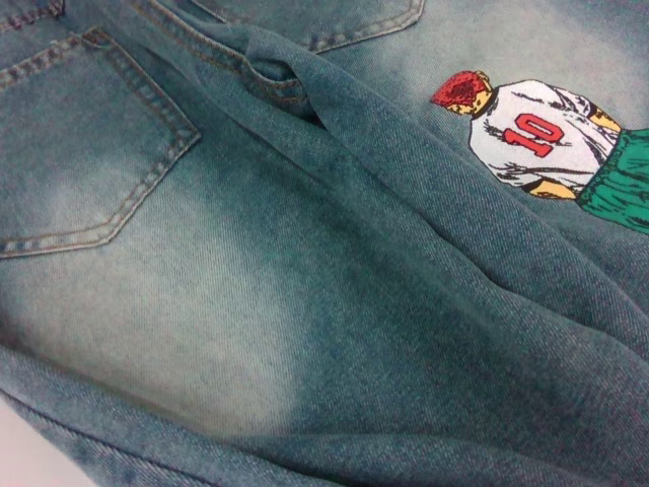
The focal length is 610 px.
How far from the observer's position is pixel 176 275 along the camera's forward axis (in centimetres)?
27.2

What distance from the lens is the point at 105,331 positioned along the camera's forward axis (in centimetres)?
26.1

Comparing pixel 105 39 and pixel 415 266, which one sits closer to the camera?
pixel 415 266

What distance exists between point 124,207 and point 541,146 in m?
0.199

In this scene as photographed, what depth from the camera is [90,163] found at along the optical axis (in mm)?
304

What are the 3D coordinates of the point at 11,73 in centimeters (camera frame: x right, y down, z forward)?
(-17.4, -9.3, 33.8)

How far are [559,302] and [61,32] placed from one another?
0.308 meters

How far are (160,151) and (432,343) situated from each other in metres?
0.163

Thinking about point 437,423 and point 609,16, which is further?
point 609,16

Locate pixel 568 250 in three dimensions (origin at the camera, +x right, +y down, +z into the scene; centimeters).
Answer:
(8.9, 0.2, 23.3)

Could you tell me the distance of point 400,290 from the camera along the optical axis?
10.01 inches

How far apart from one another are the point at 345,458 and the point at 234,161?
0.150m

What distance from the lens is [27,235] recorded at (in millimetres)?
286

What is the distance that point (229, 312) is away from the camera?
0.853 ft

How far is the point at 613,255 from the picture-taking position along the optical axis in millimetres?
255

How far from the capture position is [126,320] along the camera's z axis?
26.3 cm

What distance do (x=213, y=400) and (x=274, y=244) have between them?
0.073m

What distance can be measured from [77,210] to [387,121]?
0.494ft

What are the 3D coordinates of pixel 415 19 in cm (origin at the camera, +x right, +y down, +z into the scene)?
(4.7, -12.7, 34.8)

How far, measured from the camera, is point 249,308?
0.260 m
